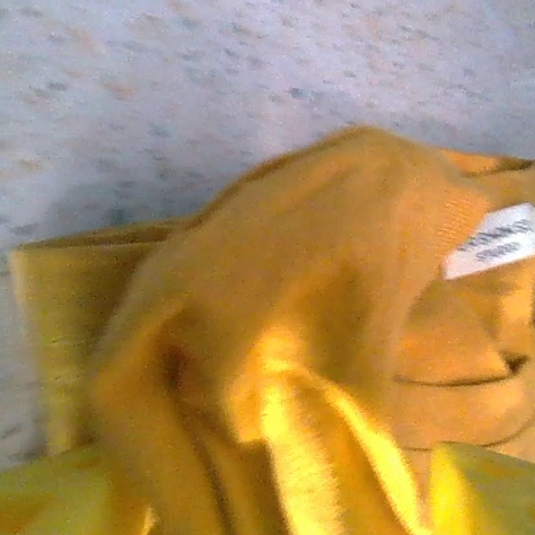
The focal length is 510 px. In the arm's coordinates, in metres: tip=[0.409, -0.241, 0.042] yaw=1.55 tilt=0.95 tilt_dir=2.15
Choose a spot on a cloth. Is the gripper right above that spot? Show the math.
Cloth: at (268, 355)
Going straight down, the gripper lands at: (288, 467)
Error right in the picture ≈ -0.012 m
Error up in the picture ≈ 0.023 m
Picture right, in the arm's axes = (cos(yaw), sin(yaw)) = (cos(1.55), sin(1.55)) = (0.021, 1.000)
Picture up, in the arm's axes = (-sin(yaw), cos(yaw)) = (-1.000, 0.021)
Move = error right × picture right + error up × picture up = -0.012 × (0.021, 1.000) + 0.023 × (-1.000, 0.021) = (-0.023, -0.012) m
Goal = tip + move = (0.409, -0.241) + (-0.023, -0.012) = (0.386, -0.253) m
Length of the move = √((-0.023)² + (-0.012)²) = 0.026 m
Lined up (within 0.02 m)? 0.026 ≥ 0.02, so no
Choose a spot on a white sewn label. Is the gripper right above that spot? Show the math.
White sewn label: at (508, 237)
Going straight down, the gripper lands at: (288, 467)
Error right in the picture ≈ 0.094 m
Error up in the picture ≈ 0.048 m
Picture right, in the arm's axes = (cos(yaw), sin(yaw)) = (cos(1.55), sin(1.55)) = (0.021, 1.000)
Picture up, in the arm's axes = (-sin(yaw), cos(yaw)) = (-1.000, 0.021)
Move = error right × picture right + error up × picture up = 0.094 × (0.021, 1.000) + 0.048 × (-1.000, 0.021) = (-0.046, 0.095) m
Goal = tip + move = (0.409, -0.241) + (-0.046, 0.095) = (0.363, -0.146) m
Length of the move = √((-0.046)² + 0.095²) = 0.106 m
Lined up (within 0.02 m)? 0.106 ≥ 0.02, so no
